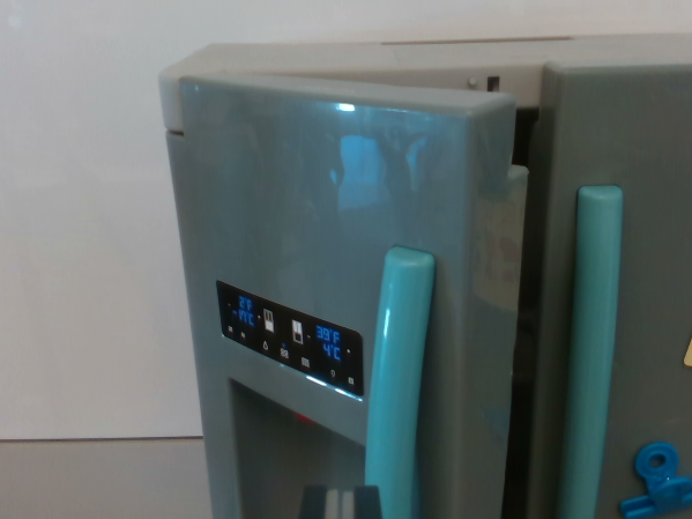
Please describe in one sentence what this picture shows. The picture shows a grey two-door refrigerator with teal handles against a white wall, its left door slightly ajar and fitted with a black display panel above a dispenser recess, while a blue clip is attached to the right door and gripper tips are visible at the bottom edge.
Estimate the camera's range to the white wall at pixel <66, 215>. Measure in centimeters. Round it. Tell me briefly. 63 cm.
